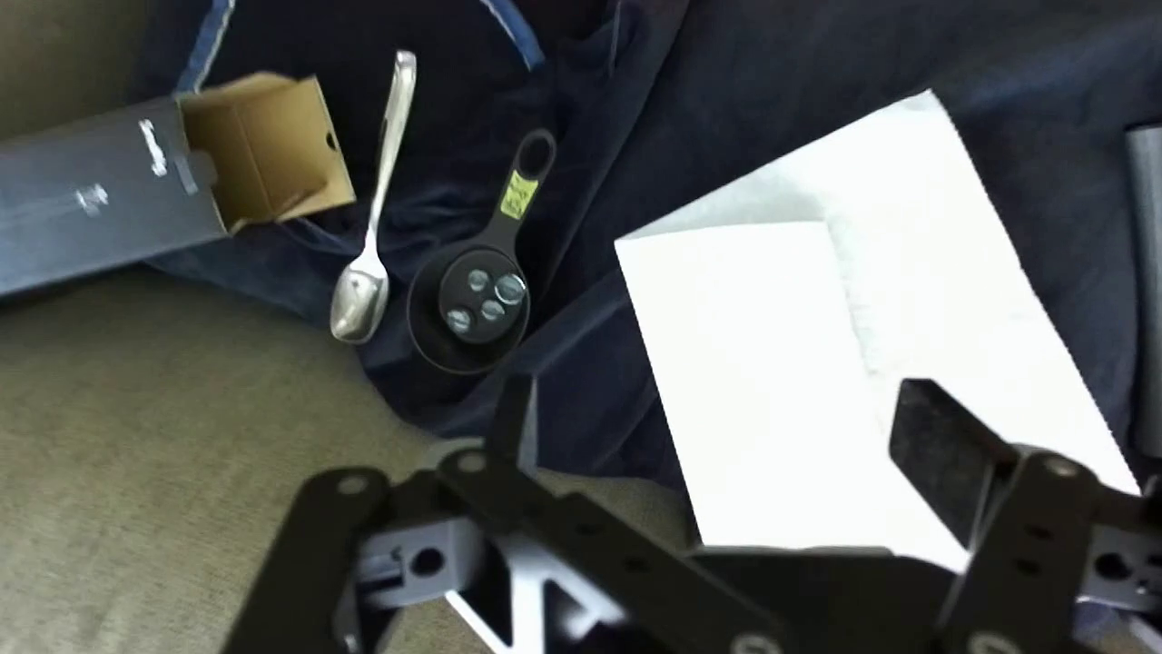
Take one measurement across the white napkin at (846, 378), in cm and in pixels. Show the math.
True size ≈ 20.8 cm
Opposite edges: (680, 459), (1032, 289)
Apparent size = √((1032 − 680)² + (459 − 289)²) = 391 px
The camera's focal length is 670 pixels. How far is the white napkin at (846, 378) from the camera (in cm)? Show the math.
Distance = focal length × true size ÷ apparent size = 670 × 20.8 ÷ 391 = 35.6 cm
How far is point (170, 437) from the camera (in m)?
0.460
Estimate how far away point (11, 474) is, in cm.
43.6
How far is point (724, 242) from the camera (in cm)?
36.3
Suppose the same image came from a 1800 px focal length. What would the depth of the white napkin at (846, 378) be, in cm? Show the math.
Distance = focal length × true size ÷ apparent size = 1800 × 20.8 ÷ 391 = 95.8 cm
